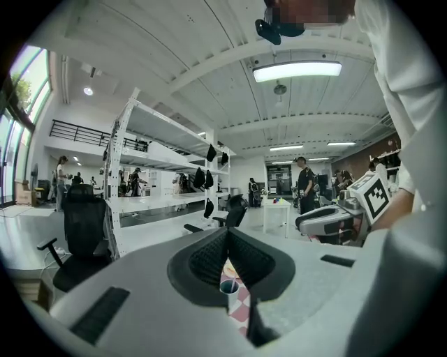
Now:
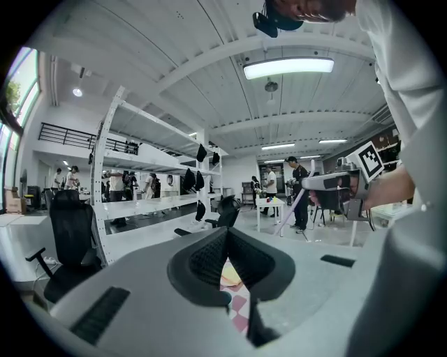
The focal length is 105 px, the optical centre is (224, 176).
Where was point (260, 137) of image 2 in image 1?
[268, 138]
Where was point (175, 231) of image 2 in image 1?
[185, 226]
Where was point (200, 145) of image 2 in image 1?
[210, 145]
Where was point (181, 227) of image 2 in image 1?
[191, 223]
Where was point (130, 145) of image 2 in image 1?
[140, 143]
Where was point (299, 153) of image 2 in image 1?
[307, 154]
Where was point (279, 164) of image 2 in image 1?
[287, 166]
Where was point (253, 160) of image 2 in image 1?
[261, 160]
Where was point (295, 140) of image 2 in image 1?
[304, 142]
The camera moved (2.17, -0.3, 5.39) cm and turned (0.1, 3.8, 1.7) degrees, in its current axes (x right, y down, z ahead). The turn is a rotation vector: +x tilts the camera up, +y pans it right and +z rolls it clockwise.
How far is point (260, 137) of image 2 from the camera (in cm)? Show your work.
In image 1: (268, 138)
Lens distortion: small
With the camera's turn undone = (268, 138) rotated by (-0.1, -3.8, -1.7) degrees = (259, 138)
Disparity in x = 259 - 260 = -1 px, too small to triangulate
Depth by eye ≈ 361.0 cm
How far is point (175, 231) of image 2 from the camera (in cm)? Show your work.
In image 1: (185, 226)
Lens distortion: too large to triangulate
Depth by eye ≈ 95.4 cm
